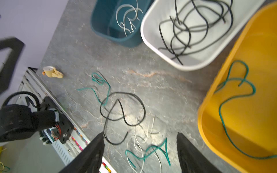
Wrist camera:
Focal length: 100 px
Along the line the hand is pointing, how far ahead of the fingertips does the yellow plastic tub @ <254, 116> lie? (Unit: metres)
0.074 m

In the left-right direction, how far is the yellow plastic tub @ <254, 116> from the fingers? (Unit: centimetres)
right: 22.1 cm

